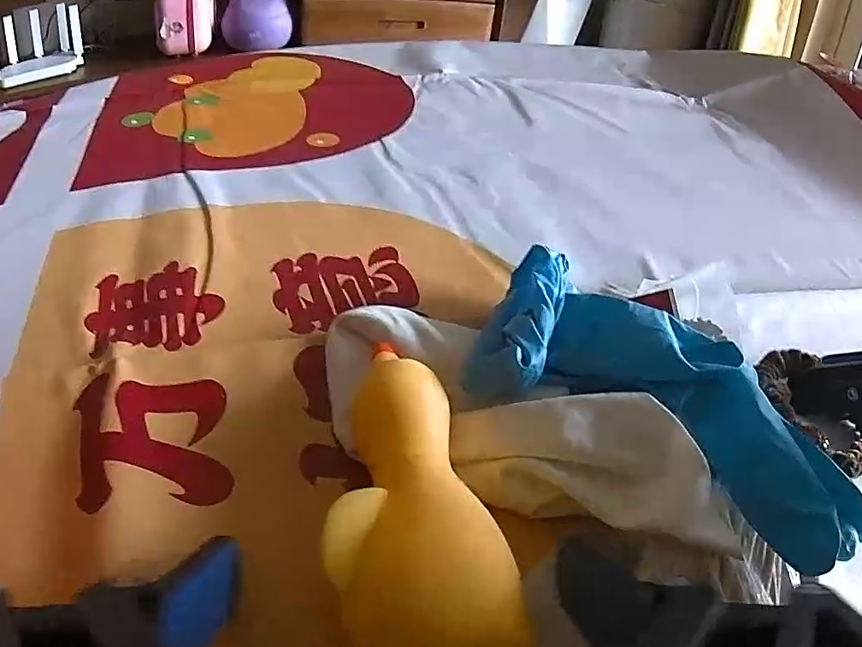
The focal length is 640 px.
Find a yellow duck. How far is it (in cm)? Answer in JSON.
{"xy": [421, 563], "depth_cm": 13.6}
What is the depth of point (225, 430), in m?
0.195
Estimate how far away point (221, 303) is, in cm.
23.9
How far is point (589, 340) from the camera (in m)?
0.187
